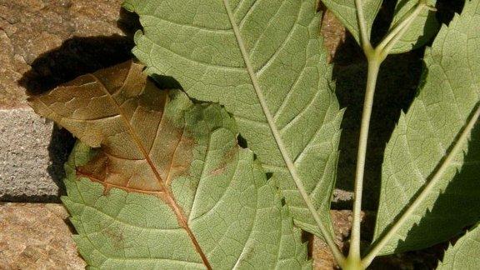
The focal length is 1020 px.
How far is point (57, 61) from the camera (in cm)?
20.2
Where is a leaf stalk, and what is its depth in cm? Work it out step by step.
Position in the image: (362, 153)
Edges: (352, 258), (373, 53)
Size in the image = √((373 − 352)² + (258 − 53)²) = 206 px
True size ≈ 4.0 cm
Distance = focal length × true size ÷ size in the image = 1020 × 4.0 ÷ 206 = 19.8 cm
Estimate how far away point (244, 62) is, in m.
0.192
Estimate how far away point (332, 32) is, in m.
0.208
